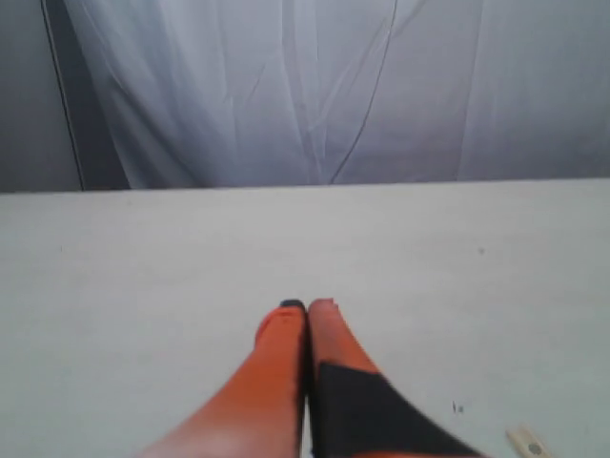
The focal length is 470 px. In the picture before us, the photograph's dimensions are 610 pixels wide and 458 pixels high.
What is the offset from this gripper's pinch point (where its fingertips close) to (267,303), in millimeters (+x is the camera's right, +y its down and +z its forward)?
(-37, 62, 337)

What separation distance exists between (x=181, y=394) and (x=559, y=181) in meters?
0.647

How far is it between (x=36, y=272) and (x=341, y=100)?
1.686ft

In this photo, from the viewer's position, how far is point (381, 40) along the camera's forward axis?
2.436 ft

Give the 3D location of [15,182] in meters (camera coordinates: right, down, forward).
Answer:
(-0.537, -0.047, 0.885)

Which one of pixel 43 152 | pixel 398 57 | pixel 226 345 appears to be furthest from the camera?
pixel 43 152

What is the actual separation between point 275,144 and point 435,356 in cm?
51.6

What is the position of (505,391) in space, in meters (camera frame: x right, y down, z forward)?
(0.155, 0.141, 0.364)

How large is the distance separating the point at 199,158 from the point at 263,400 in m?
0.826

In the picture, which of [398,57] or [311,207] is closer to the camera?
[311,207]

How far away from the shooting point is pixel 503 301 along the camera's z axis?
46.5 cm

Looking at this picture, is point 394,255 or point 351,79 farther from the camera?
point 351,79

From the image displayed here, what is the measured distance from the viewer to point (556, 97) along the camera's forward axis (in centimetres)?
79.5

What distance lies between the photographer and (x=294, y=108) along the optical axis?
796 mm

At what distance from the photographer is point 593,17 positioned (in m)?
0.734

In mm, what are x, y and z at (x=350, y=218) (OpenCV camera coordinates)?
(62, 14, 620)

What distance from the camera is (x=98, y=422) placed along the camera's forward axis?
33.7cm

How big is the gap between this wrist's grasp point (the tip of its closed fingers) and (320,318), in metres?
0.017

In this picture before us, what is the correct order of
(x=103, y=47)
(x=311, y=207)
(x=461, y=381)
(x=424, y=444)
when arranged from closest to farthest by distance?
(x=424, y=444) → (x=461, y=381) → (x=311, y=207) → (x=103, y=47)

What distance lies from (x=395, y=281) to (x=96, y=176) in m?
0.789

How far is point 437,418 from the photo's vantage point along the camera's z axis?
13.46 inches

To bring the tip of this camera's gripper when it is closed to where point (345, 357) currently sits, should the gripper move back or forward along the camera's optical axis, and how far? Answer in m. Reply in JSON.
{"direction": "back", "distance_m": 0.032}

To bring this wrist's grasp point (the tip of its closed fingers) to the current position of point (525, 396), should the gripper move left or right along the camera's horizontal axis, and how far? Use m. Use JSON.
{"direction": "right", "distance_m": 0.167}

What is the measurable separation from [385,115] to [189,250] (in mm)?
428

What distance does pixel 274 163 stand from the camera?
0.844 m

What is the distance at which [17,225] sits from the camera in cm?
59.3

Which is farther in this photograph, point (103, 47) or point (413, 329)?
point (103, 47)
